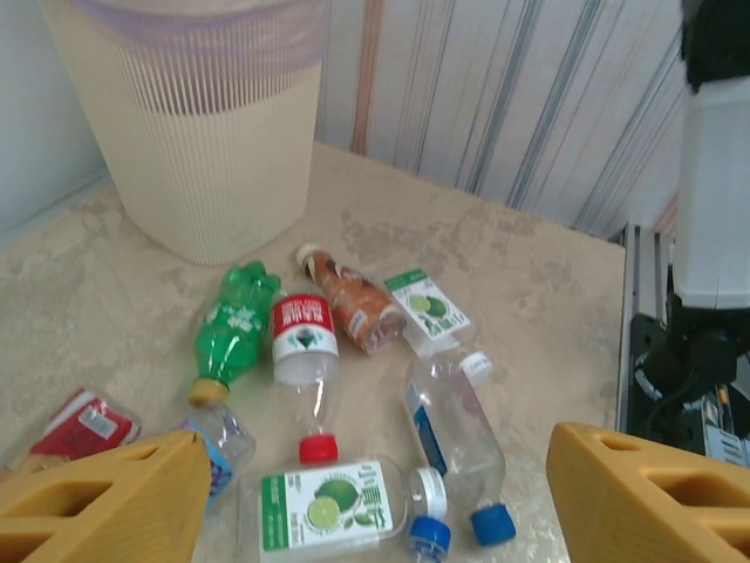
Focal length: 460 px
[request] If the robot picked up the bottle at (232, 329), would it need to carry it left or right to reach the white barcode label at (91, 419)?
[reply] left
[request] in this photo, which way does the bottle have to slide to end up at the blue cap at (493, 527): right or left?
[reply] right
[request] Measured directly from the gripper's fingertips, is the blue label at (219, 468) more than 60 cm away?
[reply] nope
